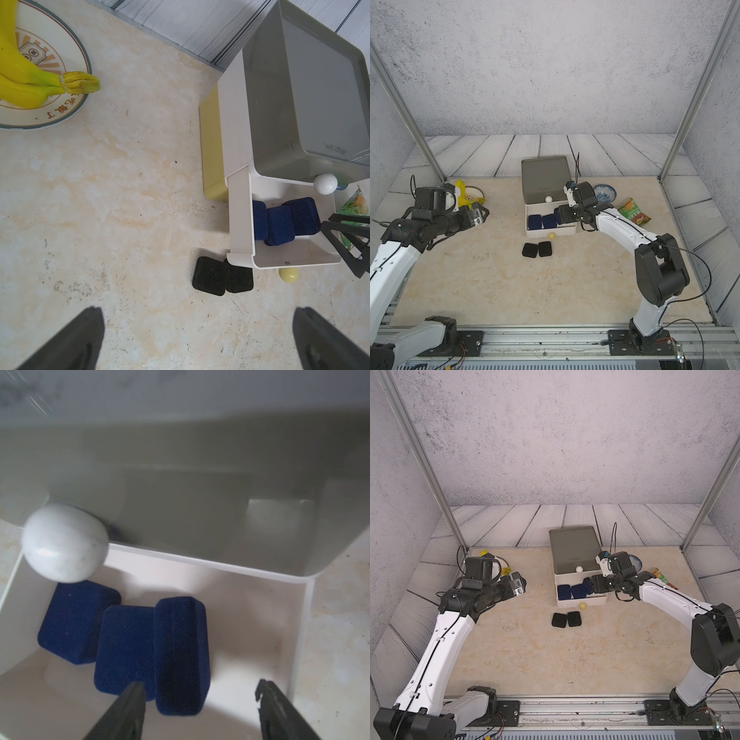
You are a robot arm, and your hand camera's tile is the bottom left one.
The separation between the fingertips and the upright blue box at (181, 655) measures 3.3 cm.
